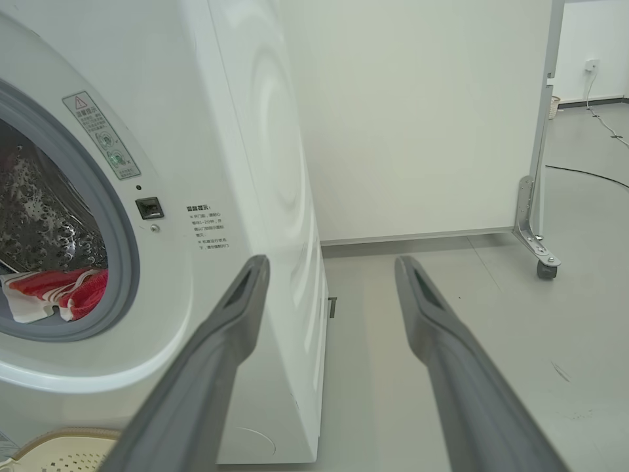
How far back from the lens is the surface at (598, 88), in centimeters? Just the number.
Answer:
274.8
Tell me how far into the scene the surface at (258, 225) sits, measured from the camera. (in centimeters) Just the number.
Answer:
33.9
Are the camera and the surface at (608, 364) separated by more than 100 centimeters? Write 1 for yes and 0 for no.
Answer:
0
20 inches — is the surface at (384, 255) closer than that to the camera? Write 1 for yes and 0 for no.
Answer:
0
